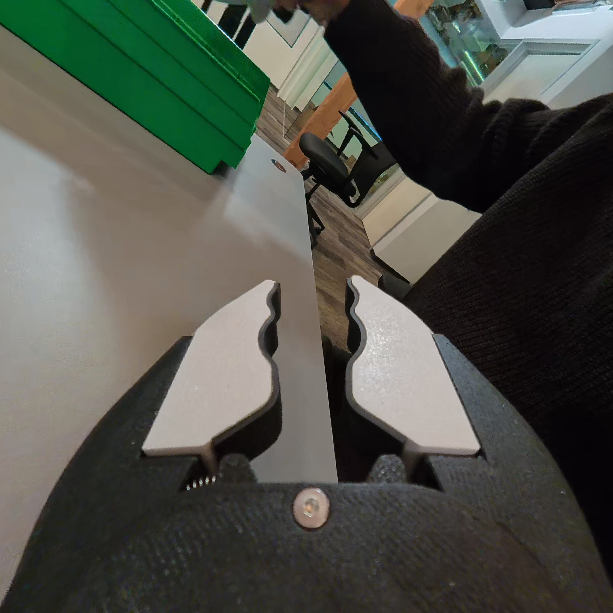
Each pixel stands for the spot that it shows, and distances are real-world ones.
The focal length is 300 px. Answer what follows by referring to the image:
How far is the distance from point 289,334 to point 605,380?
0.767 ft

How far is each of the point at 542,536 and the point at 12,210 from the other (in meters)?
0.254

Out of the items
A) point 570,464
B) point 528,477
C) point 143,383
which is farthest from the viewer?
point 570,464

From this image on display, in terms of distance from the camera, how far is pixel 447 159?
0.427m

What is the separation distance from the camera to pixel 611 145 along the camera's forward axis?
10.11 inches

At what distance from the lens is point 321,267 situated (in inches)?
88.38

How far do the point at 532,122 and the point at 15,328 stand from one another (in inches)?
20.53

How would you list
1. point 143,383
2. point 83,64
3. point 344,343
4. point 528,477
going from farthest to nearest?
point 344,343 > point 83,64 > point 143,383 > point 528,477

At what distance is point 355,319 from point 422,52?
1.460ft

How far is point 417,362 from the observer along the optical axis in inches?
3.22

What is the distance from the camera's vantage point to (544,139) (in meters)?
0.338

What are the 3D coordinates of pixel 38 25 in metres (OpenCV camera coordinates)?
(-0.231, -0.244, 0.266)

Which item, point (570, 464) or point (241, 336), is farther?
point (570, 464)

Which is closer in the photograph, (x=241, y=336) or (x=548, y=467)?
(x=548, y=467)

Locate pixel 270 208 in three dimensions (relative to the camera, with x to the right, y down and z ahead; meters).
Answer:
(-0.048, -0.136, 0.416)

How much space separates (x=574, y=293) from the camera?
0.236m

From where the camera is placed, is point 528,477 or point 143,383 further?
point 143,383

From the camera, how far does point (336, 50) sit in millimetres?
385

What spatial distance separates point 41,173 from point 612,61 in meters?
3.634

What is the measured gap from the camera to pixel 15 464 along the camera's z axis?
0.114 m

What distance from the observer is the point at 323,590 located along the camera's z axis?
4.2 cm

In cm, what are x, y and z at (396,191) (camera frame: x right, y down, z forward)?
(116.1, -147.2, 374.3)

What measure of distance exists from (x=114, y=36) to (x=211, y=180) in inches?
5.39
